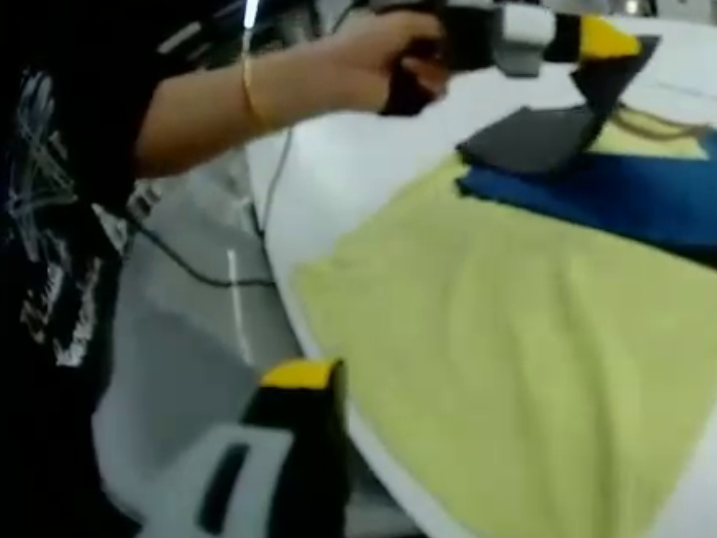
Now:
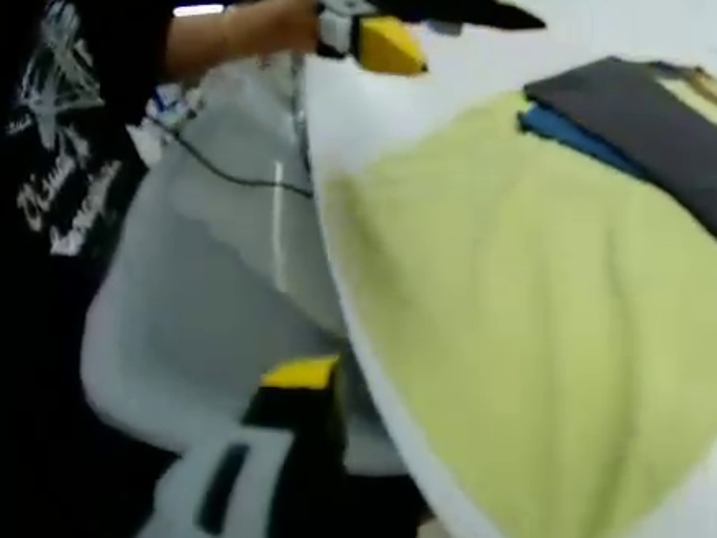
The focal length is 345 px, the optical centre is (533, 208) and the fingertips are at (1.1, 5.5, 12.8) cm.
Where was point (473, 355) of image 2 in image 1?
[455, 411]
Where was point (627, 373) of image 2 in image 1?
[599, 400]
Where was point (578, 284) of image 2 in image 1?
[538, 329]
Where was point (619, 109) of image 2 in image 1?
[549, 158]
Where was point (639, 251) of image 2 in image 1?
[588, 289]
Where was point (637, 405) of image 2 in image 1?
[615, 426]
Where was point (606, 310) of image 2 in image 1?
[568, 347]
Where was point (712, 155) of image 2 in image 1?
[644, 186]
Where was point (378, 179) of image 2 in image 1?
[335, 262]
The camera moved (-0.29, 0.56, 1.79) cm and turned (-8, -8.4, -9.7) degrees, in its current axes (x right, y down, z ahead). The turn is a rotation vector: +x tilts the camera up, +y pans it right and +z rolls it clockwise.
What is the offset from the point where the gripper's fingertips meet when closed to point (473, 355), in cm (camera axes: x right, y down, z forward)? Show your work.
In image 1: (455, 411)
Lens distortion: too large to triangulate
Depth ≈ 17.8 cm
Right of the camera ≈ -3.4 cm
Down from the camera ≈ 8.2 cm
Offset = (right, down, depth) - fingertips = (-3.4, 8.2, 17.8) - (1.1, 5.5, 12.8) = (-4.5, 2.7, 5.0) cm
Would closing now pinch that exact spot? no
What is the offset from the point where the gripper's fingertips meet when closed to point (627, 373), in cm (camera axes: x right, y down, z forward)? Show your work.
In image 1: (599, 400)
Lens distortion: too large to triangulate
Depth ≈ 15.7 cm
Right of the camera ≈ 4.8 cm
Down from the camera ≈ 8.4 cm
Offset = (right, down, depth) - fingertips = (4.8, 8.4, 15.7) - (1.1, 5.5, 12.8) = (3.7, 2.9, 2.9) cm
Would closing now pinch that exact spot? no
